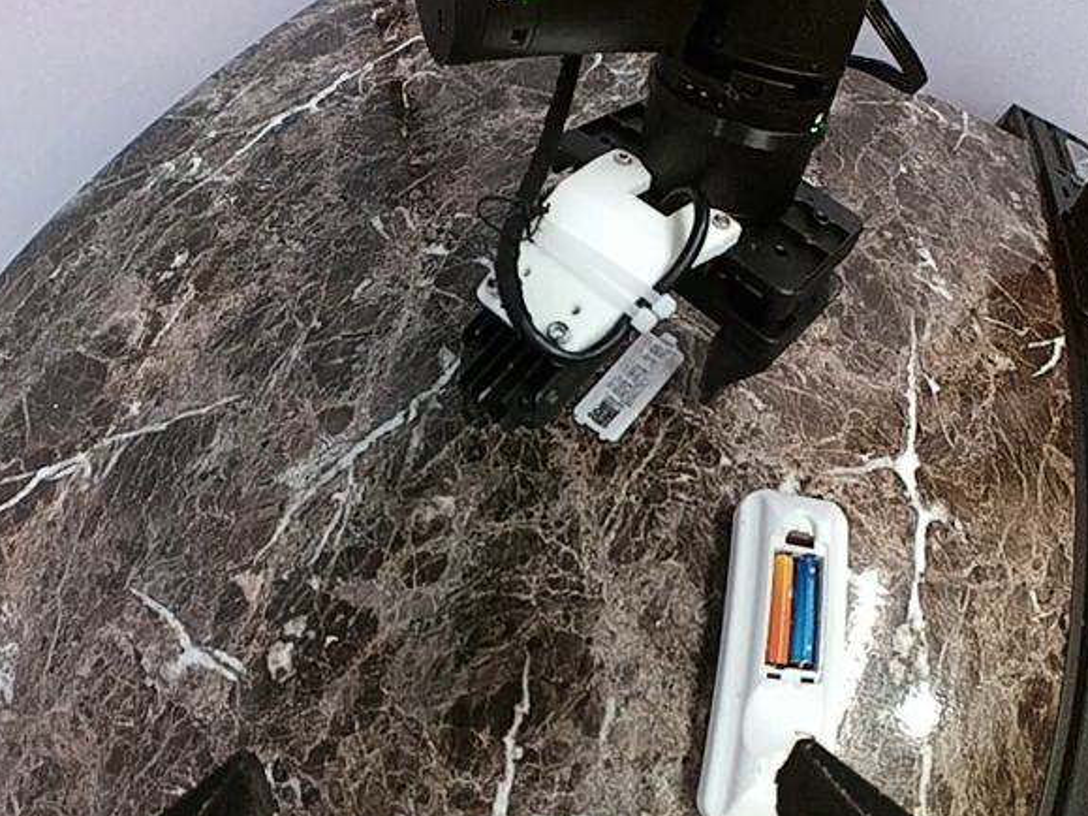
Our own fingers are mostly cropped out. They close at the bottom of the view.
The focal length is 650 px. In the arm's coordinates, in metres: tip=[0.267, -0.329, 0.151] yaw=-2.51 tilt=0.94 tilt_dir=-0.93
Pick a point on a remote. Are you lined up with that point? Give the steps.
Remote: pixel (773, 681)
Going straight down, the gripper lands at: (529, 788)
Offset right in the image: about 0.087 m
Offset up in the image: about 0.032 m
Image right, in the arm's axes = (cos(yaw), sin(yaw)) = (cos(-2.51), sin(-2.51)) = (-0.807, -0.590)
Image up, in the arm's axes = (-sin(yaw), cos(yaw)) = (0.590, -0.807)
Move = offset right * image right + offset up * image up = 0.087 * (-0.807, -0.590) + 0.032 * (0.590, -0.807) = (-0.051, -0.077) m
Goal = tip + move = (0.267, -0.329) + (-0.051, -0.077) = (0.216, -0.406) m
Distance to move = sqrt((-0.051)^2 + (-0.077)^2) = 0.092 m
Lined up (within 0.02 m)? 0.092 >= 0.02, so no
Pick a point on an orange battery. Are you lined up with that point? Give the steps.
Orange battery: pixel (780, 610)
Going straight down, the gripper lands at: (529, 788)
Offset right in the image: about 0.094 m
Offset up in the image: about 0.059 m
Image right, in the arm's axes = (cos(yaw), sin(yaw)) = (cos(-2.51), sin(-2.51)) = (-0.807, -0.590)
Image up, in the arm's axes = (-sin(yaw), cos(yaw)) = (0.590, -0.807)
Move = offset right * image right + offset up * image up = 0.094 * (-0.807, -0.590) + 0.059 * (0.590, -0.807) = (-0.041, -0.103) m
Goal = tip + move = (0.267, -0.329) + (-0.041, -0.103) = (0.226, -0.432) m
Distance to move = sqrt((-0.041)^2 + (-0.103)^2) = 0.111 m
Lined up (within 0.02 m)? 0.111 >= 0.02, so no
